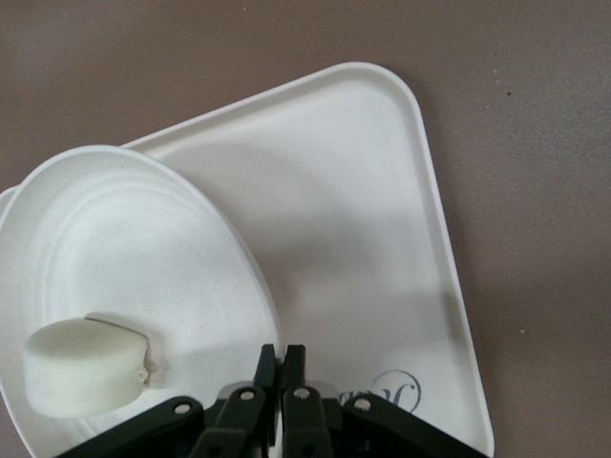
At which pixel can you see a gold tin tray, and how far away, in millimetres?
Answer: not found
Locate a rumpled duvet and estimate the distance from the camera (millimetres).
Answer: not visible
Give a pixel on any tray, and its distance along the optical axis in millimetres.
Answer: [382, 229], 190 millimeters
